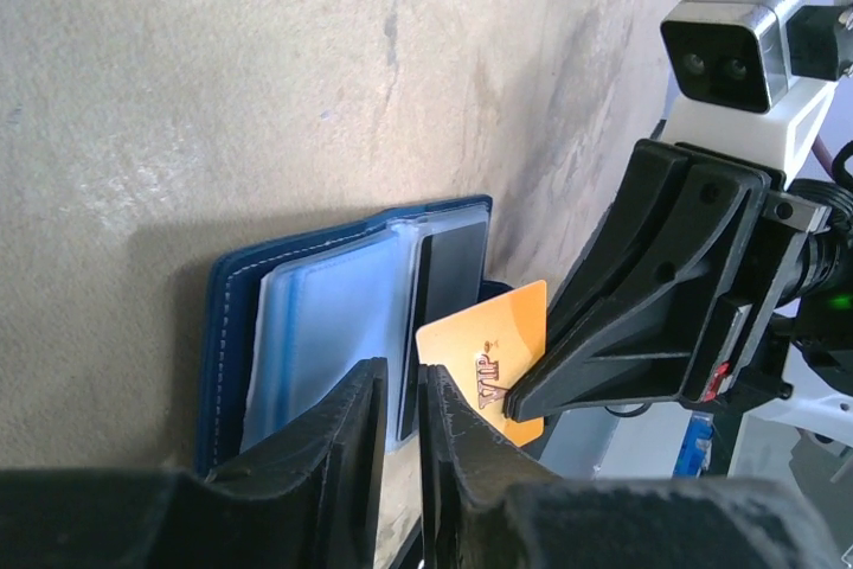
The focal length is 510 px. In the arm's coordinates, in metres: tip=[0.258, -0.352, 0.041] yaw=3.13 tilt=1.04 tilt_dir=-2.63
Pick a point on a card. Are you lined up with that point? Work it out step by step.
Card: at (486, 340)
Going straight down, the gripper lands at: (354, 354)
Offset right in the image ~ 0.048 m
Offset up in the image ~ -0.010 m (as if seen from straight overhead; perspective puts the point's pixel above the landing spot)
Image right, in the arm's axes = (cos(yaw), sin(yaw)) = (cos(3.13), sin(3.13)) = (-1.000, 0.012)
Image up, in the arm's axes = (-sin(yaw), cos(yaw)) = (-0.012, -1.000)
Move = offset right * image right + offset up * image up = 0.048 * (-1.000, 0.012) + (-0.010) * (-0.012, -1.000) = (-0.048, 0.011) m
Target = tip + move = (0.258, -0.352) + (-0.048, 0.011) = (0.210, -0.341) m
Length of the move = sqrt((-0.048)**2 + 0.011**2) = 0.049 m
Lined up (within 0.02 m)? 0.049 >= 0.02, so no
